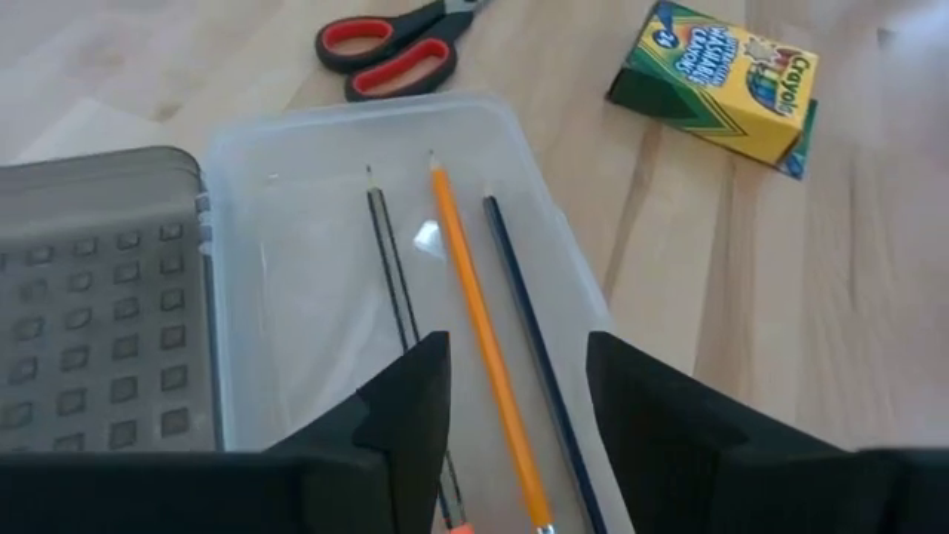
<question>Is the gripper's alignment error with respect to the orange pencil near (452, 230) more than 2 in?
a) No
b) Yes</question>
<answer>a</answer>
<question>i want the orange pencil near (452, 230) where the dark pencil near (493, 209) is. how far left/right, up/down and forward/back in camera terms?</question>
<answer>0.7 in right, 0.4 in up, 0.6 in forward</answer>
